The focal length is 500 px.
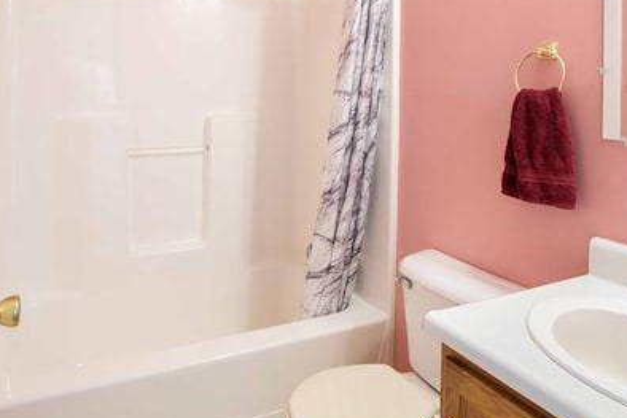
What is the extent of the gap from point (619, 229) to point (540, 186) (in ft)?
0.66

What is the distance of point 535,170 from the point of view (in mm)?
1407

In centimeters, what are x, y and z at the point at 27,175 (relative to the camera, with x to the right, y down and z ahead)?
(-122, -14, 203)

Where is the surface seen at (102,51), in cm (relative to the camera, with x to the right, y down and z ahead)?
(-94, -70, 211)

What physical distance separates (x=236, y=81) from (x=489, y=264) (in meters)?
1.47

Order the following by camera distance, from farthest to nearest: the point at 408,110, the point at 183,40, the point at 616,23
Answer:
the point at 183,40, the point at 408,110, the point at 616,23

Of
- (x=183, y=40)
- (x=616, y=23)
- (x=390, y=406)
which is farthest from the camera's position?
(x=183, y=40)

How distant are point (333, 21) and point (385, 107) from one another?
0.58 metres

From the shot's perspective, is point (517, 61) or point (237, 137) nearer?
point (517, 61)

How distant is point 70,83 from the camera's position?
2.07 metres

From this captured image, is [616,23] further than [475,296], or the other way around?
[475,296]

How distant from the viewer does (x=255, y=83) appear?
2509 mm

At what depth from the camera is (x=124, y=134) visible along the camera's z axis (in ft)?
7.27

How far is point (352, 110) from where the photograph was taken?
1.91 m

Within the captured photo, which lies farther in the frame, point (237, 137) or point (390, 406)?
point (237, 137)

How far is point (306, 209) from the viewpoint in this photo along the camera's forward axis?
102 inches

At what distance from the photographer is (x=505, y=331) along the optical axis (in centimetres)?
101

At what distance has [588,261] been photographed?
1.39m

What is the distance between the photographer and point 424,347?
5.47ft

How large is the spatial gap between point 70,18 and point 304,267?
1.61 metres

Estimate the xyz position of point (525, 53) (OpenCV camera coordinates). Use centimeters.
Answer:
(60, -45, 147)

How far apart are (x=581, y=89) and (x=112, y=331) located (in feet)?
6.76

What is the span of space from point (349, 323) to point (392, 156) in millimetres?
669
